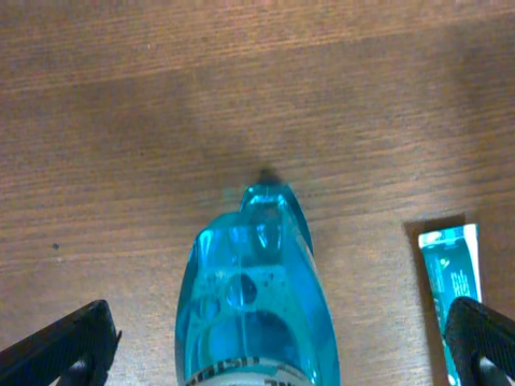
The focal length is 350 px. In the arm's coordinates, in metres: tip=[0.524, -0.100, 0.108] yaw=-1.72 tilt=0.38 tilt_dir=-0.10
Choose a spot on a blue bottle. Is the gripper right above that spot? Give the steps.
Blue bottle: pixel (256, 340)
Going straight down, the gripper lands at: (281, 317)
Offset right in the picture ≈ -0.004 m
Offset up in the picture ≈ 0.007 m, ignoring height (the point only appears below the landing spot because of the viewpoint)
Picture right, in the arm's axes = (cos(yaw), sin(yaw)) = (cos(-1.72), sin(-1.72)) = (-0.149, -0.989)
Picture up, in the arm's axes = (-sin(yaw), cos(yaw)) = (0.989, -0.149)
Move = offset right × picture right + offset up × picture up = -0.004 × (-0.149, -0.989) + 0.007 × (0.989, -0.149) = (0.008, 0.003) m
Target = tip + move = (0.524, -0.100) + (0.008, 0.003) = (0.532, -0.097) m
Length of the move = √(0.008² + 0.003²) = 0.009 m
Lined up (within 0.02 m)? 0.009 < 0.02, so yes
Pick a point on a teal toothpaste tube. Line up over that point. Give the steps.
Teal toothpaste tube: pixel (447, 245)
Going straight down, the gripper lands at: (281, 317)
Offset right in the picture ≈ 0.093 m
Offset up in the picture ≈ -0.003 m
Picture right, in the arm's axes = (cos(yaw), sin(yaw)) = (cos(-1.72), sin(-1.72)) = (-0.149, -0.989)
Picture up, in the arm's axes = (-sin(yaw), cos(yaw)) = (0.989, -0.149)
Move = offset right × picture right + offset up × picture up = 0.093 × (-0.149, -0.989) + (-0.003) × (0.989, -0.149) = (-0.017, -0.092) m
Target = tip + move = (0.524, -0.100) + (-0.017, -0.092) = (0.507, -0.192) m
Length of the move = √((-0.017)² + (-0.092)²) = 0.094 m
Lined up already (within 0.02 m)? 0.094 ≥ 0.02, so no
